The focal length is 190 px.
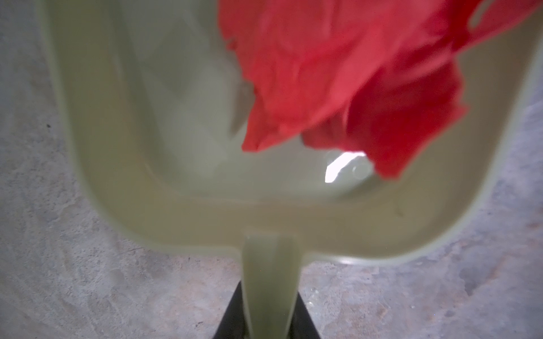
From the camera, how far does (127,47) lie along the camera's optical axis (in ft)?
0.254

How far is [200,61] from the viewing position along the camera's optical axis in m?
0.075

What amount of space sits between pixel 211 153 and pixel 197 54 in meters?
0.038

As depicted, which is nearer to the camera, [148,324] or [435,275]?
[435,275]

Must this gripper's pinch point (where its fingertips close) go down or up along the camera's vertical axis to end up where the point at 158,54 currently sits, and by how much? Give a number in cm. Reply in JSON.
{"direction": "up", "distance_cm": 9.8}

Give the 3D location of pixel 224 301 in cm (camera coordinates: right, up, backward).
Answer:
(-2.5, -7.6, -12.7)

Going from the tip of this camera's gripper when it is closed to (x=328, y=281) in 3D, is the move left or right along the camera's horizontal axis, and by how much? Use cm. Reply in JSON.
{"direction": "right", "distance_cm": 3.8}

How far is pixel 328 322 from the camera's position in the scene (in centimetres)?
12.1

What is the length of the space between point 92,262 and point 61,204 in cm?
4.3

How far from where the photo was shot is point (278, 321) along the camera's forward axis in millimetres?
66

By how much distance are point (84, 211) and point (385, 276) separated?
0.173 meters

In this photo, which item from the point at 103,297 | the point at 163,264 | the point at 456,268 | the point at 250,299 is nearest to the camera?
the point at 250,299

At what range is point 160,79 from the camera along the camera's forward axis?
80mm

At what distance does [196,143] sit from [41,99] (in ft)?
0.242

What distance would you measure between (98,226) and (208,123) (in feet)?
0.317

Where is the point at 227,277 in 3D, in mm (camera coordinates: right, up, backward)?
(-22, -56, -117)

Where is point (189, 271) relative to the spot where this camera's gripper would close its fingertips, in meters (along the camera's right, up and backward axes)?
(-0.046, -0.003, -0.026)

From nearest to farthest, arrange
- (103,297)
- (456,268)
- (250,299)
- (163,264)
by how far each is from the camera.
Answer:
(250,299)
(456,268)
(163,264)
(103,297)

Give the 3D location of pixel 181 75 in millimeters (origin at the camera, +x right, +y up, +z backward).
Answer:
(-33, 41, -78)

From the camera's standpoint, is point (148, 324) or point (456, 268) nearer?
point (456, 268)

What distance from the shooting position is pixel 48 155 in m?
0.099

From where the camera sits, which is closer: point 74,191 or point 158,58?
point 158,58

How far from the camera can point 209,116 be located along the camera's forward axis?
8.3cm

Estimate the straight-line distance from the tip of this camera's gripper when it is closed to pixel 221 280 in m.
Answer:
0.036

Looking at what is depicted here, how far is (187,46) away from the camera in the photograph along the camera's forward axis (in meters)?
0.074

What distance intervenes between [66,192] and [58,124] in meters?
0.038

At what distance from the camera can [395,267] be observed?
0.097 meters
